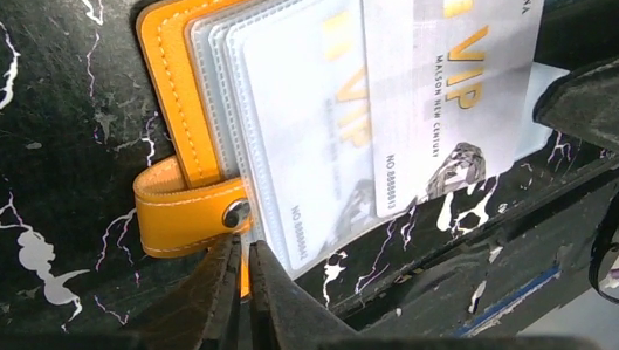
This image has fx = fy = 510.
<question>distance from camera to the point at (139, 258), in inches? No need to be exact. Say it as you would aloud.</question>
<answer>Six inches</answer>
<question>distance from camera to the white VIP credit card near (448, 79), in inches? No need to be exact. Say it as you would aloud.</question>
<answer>Six inches</answer>
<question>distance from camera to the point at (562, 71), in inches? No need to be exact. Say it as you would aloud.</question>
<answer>Seven inches</answer>
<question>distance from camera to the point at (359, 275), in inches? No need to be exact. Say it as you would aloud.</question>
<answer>Nine inches</answer>
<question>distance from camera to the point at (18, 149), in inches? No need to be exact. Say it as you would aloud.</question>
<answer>Four inches</answer>
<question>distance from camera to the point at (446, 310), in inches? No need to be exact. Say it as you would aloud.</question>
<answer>Twelve inches</answer>
